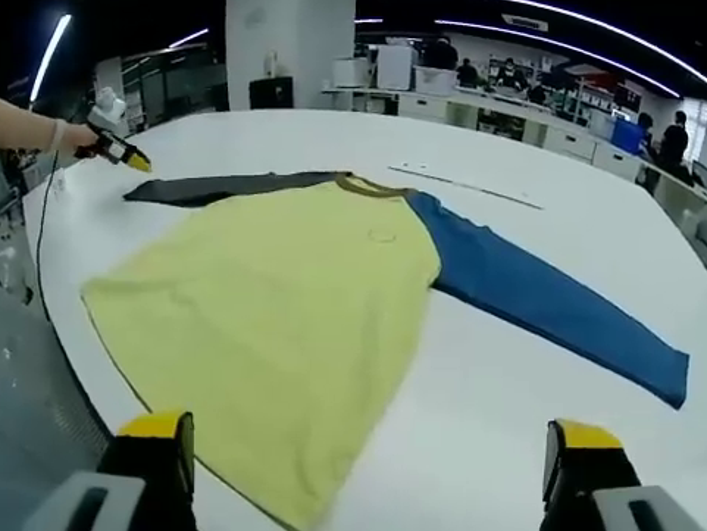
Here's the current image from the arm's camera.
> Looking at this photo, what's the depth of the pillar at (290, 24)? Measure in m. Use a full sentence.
The depth of the pillar at (290, 24) is 2.107 metres.
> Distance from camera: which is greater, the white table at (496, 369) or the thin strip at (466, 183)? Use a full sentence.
Of the white table at (496, 369) and the thin strip at (466, 183), the one with the larger depth is the thin strip.
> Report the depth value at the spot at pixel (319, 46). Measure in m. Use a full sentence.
Looking through the camera, the spot at pixel (319, 46) is about 2.430 metres away.
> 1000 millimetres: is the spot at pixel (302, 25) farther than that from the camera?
yep
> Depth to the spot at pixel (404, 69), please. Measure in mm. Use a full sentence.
From the viewpoint of this photo, the spot at pixel (404, 69) is 2077 millimetres away.
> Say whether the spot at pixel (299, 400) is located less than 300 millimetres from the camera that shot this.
yep
